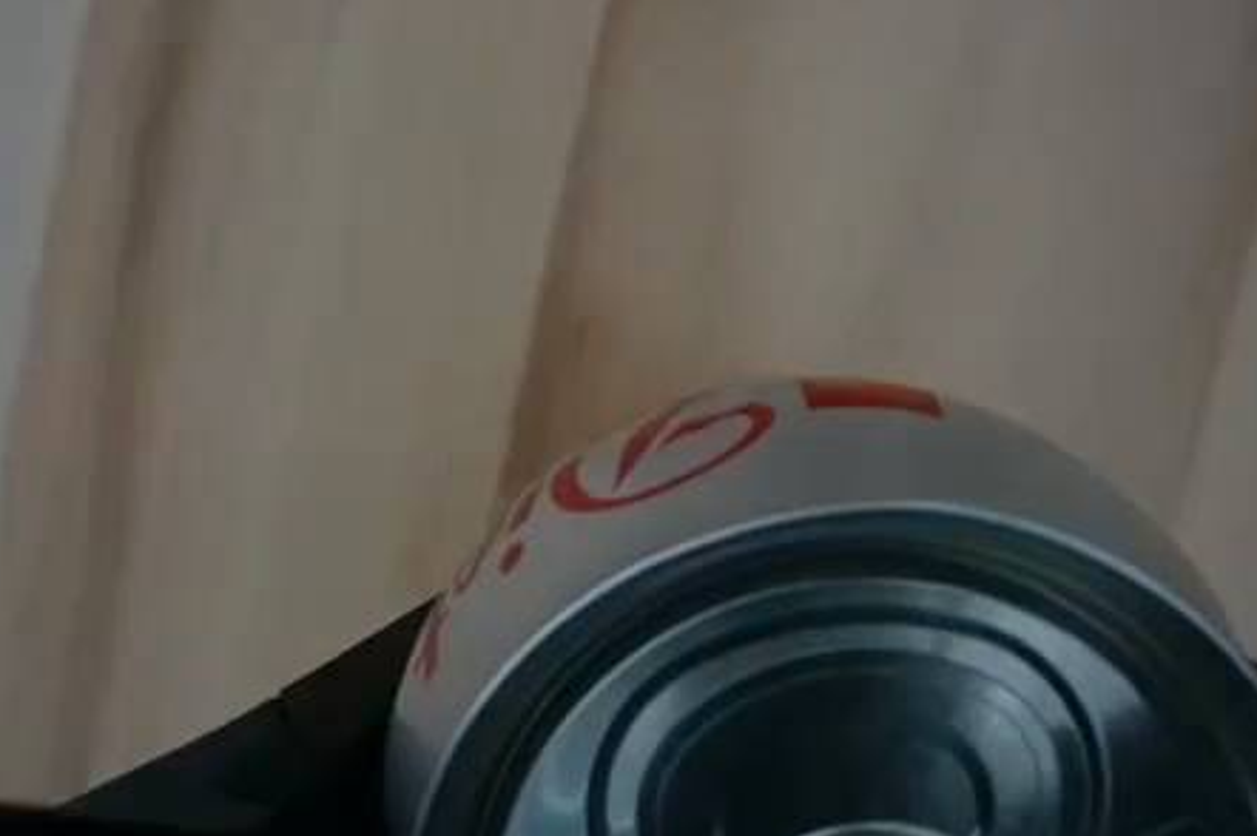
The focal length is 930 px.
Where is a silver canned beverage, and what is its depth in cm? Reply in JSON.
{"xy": [840, 720], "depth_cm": 7.0}
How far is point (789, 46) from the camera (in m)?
0.179
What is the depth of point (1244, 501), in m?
0.195
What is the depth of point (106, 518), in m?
0.174
